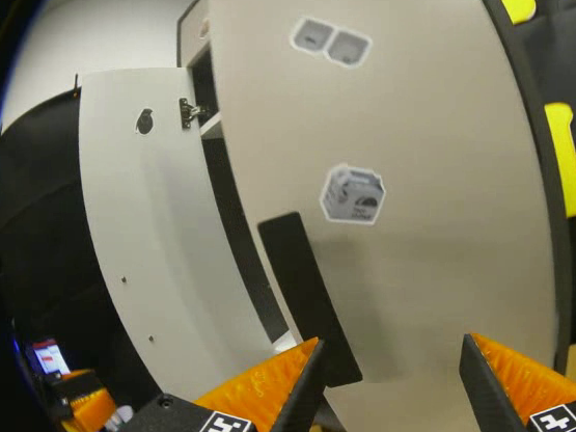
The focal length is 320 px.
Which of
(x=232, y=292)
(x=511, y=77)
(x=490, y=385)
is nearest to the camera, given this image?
(x=490, y=385)

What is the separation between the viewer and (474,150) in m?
0.217

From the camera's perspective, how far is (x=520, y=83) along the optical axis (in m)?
0.194

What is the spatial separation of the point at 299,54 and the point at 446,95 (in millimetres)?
130

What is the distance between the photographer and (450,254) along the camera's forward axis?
0.231 metres

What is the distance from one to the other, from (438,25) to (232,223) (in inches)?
18.54

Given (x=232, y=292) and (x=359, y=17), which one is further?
(x=232, y=292)

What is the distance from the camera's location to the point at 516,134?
0.205 metres

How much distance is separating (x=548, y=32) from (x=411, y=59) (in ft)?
2.369

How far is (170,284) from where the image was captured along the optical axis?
0.441 m

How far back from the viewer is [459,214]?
8.90 inches

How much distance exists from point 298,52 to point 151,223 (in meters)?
0.338

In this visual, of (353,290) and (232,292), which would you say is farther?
(232,292)

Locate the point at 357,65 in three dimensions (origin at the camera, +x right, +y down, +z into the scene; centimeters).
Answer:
(4.7, -14.1, 22.7)

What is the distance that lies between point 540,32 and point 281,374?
0.956 meters

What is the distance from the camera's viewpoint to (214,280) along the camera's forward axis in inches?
19.77

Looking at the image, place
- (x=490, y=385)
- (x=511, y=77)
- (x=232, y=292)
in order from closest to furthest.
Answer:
(x=490, y=385)
(x=511, y=77)
(x=232, y=292)

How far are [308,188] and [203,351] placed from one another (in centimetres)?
36.8

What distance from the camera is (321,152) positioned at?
241 mm

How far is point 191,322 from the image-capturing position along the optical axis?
44.7 cm

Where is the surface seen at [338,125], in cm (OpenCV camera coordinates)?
(3.6, -8.1, 23.6)

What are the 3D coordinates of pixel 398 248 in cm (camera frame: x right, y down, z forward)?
(8.7, 2.9, 23.8)
